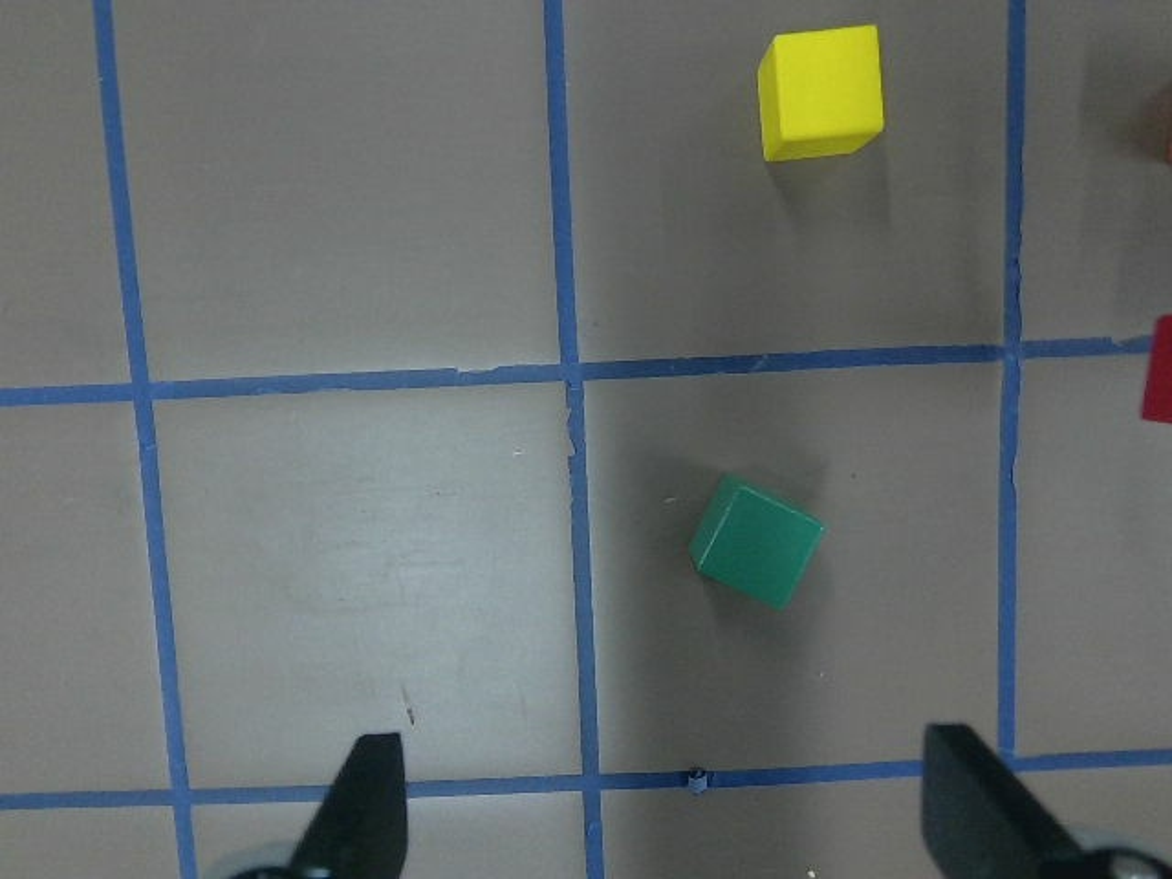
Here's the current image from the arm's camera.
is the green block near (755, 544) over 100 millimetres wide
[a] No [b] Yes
a
